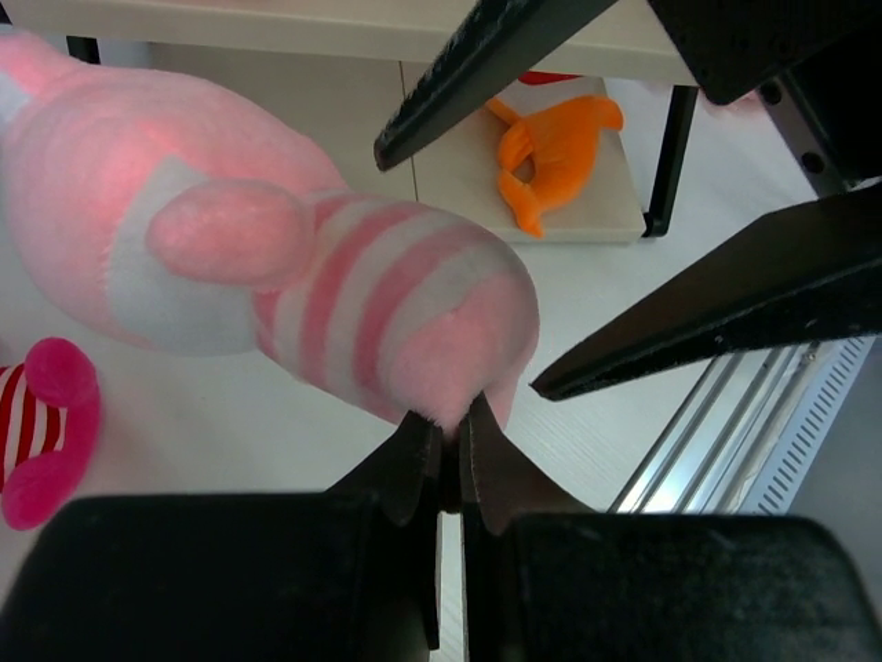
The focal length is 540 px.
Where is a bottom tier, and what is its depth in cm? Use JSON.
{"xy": [338, 99], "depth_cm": 51.2}
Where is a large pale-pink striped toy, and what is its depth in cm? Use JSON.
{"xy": [182, 221], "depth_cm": 11.8}
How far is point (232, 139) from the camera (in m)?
0.143
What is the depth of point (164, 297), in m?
0.136
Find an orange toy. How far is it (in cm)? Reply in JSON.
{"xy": [558, 137], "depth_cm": 49.3}
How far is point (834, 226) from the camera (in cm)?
9.6
